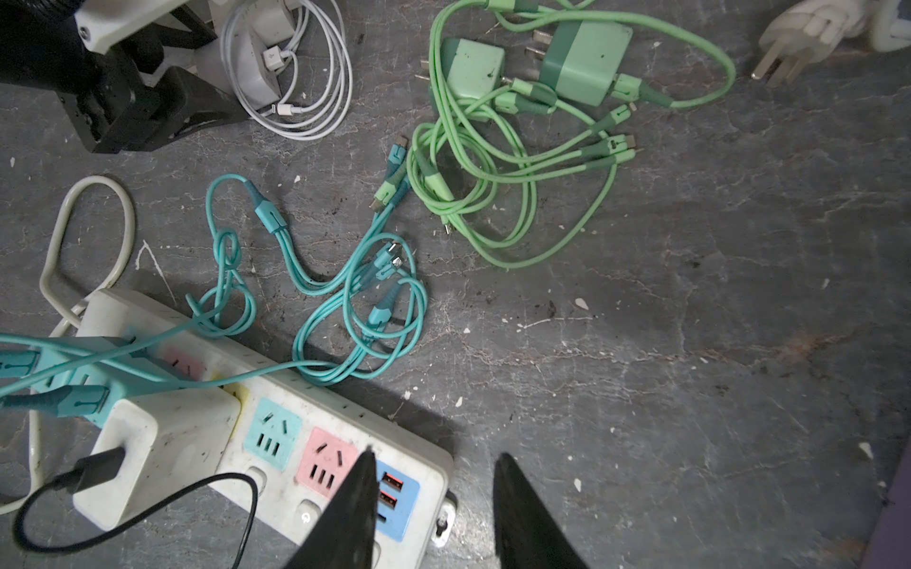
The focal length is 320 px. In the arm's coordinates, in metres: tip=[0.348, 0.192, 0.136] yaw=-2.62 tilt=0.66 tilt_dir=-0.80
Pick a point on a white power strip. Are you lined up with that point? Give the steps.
White power strip: pixel (302, 433)
Spot straight below the gripper: (468, 395)
Error right in the picture ≈ -0.103 m
Error up in the picture ≈ -0.019 m
Picture right, in the arm's axes = (cos(yaw), sin(yaw)) = (cos(-2.62), sin(-2.62)) = (-0.867, -0.498)
Picture up, in the arm's axes = (-sin(yaw), cos(yaw)) = (0.498, -0.867)
Move = error right × picture right + error up × picture up = -0.103 × (-0.867, -0.498) + (-0.019) × (0.498, -0.867) = (0.080, 0.068) m
New position = tip + move = (0.348, 0.192) + (0.080, 0.068) = (0.428, 0.260) m
Length of the move = √(0.080² + 0.068²) = 0.105 m
Lined up (within 0.02 m)? 0.105 ≥ 0.02, so no
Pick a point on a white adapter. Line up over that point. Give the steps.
White adapter: pixel (172, 427)
Spot straight below the gripper: (468, 395)
Error right in the picture ≈ -0.147 m
Error up in the picture ≈ -0.007 m
Picture right, in the arm's axes = (cos(yaw), sin(yaw)) = (cos(-2.62), sin(-2.62)) = (-0.867, -0.498)
Picture up, in the arm's axes = (-sin(yaw), cos(yaw)) = (0.498, -0.867)
Move = error right × picture right + error up × picture up = -0.147 × (-0.867, -0.498) + (-0.007) × (0.498, -0.867) = (0.124, 0.079) m
New position = tip + move = (0.348, 0.192) + (0.124, 0.079) = (0.472, 0.271) m
Length of the move = √(0.124² + 0.079²) = 0.147 m
Lined up before moving (within 0.02 m)? 0.147 ≥ 0.02, so no
